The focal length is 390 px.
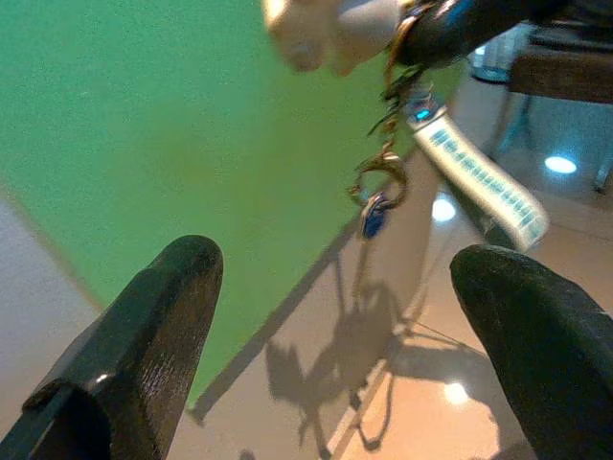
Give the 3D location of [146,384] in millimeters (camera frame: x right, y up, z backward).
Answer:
(-26, -25, -62)

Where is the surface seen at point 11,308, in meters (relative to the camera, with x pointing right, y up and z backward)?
(-0.126, -0.033, -0.163)

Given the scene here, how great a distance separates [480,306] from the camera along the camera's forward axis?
0.293 feet

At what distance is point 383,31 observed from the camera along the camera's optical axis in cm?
11.2

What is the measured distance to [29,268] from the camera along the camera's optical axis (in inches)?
6.48

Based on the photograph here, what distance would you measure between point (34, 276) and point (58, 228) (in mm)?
26

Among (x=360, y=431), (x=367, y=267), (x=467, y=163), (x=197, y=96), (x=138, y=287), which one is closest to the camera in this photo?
(x=138, y=287)

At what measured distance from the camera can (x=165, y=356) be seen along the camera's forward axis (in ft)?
0.223

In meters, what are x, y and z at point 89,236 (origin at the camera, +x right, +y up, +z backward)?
(-0.097, -0.003, -0.171)

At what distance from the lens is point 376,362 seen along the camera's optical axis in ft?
2.643

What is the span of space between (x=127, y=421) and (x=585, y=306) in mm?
78

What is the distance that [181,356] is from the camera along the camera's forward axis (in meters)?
0.075

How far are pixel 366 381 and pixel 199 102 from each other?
0.720m

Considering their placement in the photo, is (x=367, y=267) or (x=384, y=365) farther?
(x=384, y=365)

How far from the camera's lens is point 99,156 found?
0.163 meters

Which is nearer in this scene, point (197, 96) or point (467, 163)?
point (467, 163)

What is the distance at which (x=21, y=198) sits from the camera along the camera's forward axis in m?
0.146

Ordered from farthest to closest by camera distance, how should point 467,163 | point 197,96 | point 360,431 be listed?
1. point 360,431
2. point 197,96
3. point 467,163

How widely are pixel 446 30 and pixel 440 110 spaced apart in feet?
0.103

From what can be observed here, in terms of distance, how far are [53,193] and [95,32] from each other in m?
0.064

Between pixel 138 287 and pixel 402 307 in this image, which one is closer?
pixel 138 287

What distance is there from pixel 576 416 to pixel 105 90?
17.9 centimetres

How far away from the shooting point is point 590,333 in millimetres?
62
